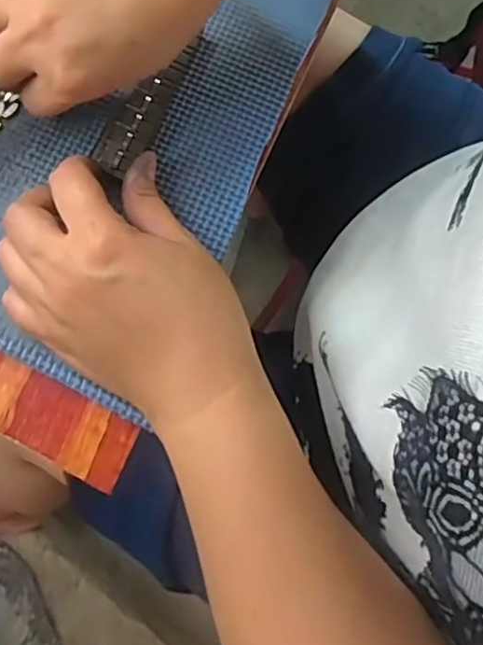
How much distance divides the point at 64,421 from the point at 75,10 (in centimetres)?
19.4

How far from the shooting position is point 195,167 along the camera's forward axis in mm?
317

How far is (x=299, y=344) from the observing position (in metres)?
0.419

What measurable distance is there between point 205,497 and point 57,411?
0.290ft

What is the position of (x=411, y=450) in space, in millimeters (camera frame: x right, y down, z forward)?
(56, 39, 240)

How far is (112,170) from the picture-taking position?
0.304 m

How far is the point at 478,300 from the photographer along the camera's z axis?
0.224 meters

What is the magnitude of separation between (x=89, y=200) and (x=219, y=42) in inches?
5.39

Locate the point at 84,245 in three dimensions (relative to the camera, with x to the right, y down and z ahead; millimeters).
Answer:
(-66, -34, 251)

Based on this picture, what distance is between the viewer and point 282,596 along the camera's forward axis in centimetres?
27.7

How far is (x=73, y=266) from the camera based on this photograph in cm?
25.2

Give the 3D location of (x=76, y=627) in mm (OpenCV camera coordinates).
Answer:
(-227, 382, 924)

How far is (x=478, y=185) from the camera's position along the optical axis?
0.764 ft

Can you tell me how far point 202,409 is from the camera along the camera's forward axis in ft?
0.876

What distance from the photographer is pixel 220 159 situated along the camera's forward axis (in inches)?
12.66
